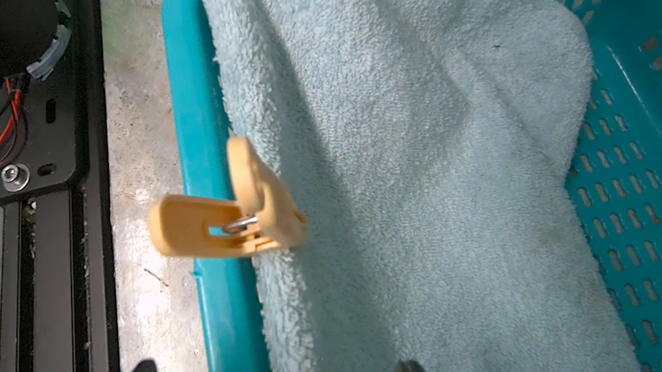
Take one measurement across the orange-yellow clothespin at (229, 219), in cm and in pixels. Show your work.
Actual span ≈ 3.0 cm
Opposite edges: (184, 256), (280, 180)
Apparent span = √((280 - 184)² + (256 - 180)²) = 122 px
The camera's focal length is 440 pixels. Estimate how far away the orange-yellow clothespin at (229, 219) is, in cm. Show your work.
Depth = focal length × actual span / apparent span = 440 × 3.0 / 122 = 10.8 cm
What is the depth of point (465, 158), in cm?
18.8
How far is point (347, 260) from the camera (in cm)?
15.3
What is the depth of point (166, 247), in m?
0.10
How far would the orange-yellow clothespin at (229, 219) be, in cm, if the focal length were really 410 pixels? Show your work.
Depth = focal length × actual span / apparent span = 410 × 3.0 / 122 = 10.1 cm
